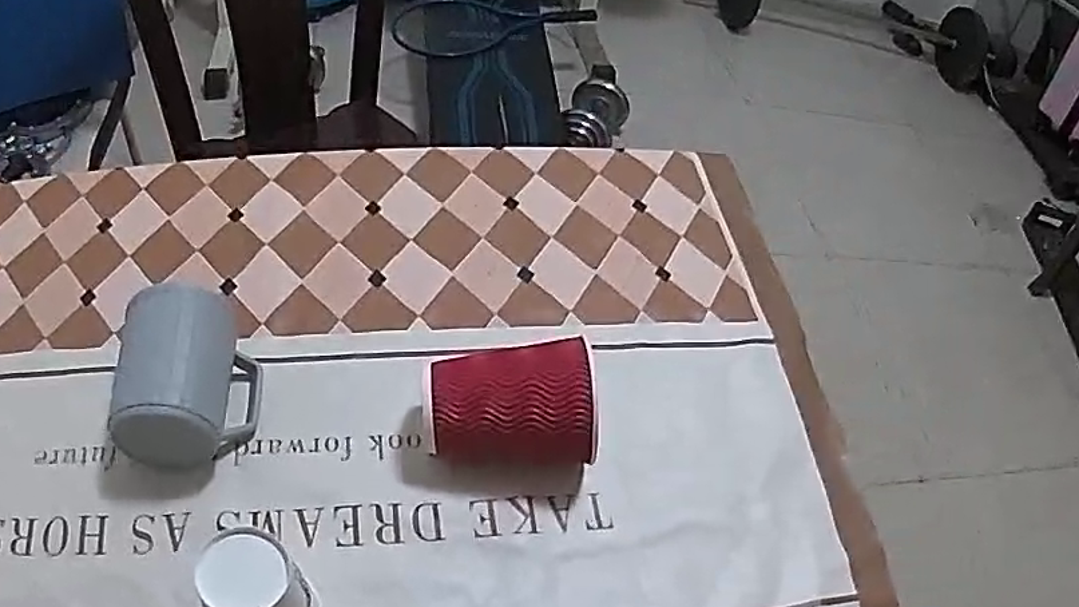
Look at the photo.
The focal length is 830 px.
> Based on this photo, what's the distance between the red ribbed paper cup near <514, 400> and the grey mug near <178, 375> (cm)? Return JSON.
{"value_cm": 21.3}
> Quick one: is the red ribbed paper cup near <514, 400> under 20 centimeters wide? Return JSON.
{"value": true}
> the red ribbed paper cup near <514, 400> vs the white paper cup near <256, 603>, which is further away
Return JSON.
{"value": "red ribbed paper cup"}
> Give an estimate of the overall length of the red ribbed paper cup near <514, 400>. Use cm. Return JSON.
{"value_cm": 10.7}
